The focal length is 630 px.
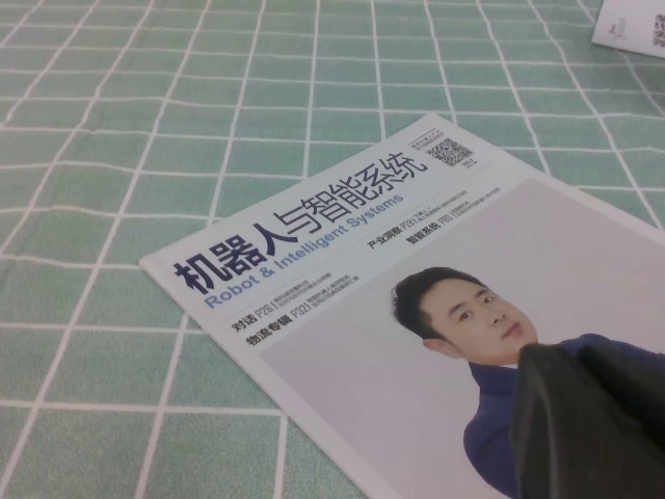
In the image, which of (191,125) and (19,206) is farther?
(191,125)

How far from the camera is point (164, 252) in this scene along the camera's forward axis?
12.68 inches

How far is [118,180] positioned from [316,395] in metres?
0.19

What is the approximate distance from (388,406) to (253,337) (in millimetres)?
68

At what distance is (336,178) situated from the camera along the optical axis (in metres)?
0.38

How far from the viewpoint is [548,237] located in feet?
1.10

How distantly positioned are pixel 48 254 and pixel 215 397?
12.7cm

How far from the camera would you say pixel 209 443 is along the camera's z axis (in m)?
0.24

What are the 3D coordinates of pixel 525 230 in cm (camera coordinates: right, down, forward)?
(10.6, -1.5, 33.9)

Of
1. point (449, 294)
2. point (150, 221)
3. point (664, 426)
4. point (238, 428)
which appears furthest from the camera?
point (150, 221)

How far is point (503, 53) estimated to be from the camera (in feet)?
1.68

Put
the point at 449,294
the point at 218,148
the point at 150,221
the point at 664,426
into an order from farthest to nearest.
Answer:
1. the point at 218,148
2. the point at 150,221
3. the point at 449,294
4. the point at 664,426

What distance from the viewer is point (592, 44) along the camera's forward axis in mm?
529

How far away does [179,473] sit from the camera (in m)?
0.23

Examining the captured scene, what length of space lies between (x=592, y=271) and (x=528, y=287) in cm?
3.6

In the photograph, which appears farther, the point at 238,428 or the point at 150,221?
the point at 150,221

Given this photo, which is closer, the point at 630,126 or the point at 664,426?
the point at 664,426

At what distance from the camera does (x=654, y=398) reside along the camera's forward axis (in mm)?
93

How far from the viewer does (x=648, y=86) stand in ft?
1.55

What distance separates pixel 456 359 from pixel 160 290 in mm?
141

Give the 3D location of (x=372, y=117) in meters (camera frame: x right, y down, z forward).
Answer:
(0.031, -0.095, 0.429)

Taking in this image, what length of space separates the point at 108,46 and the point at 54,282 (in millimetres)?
269

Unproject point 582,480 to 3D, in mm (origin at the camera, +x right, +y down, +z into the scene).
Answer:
(29, 25, 72)
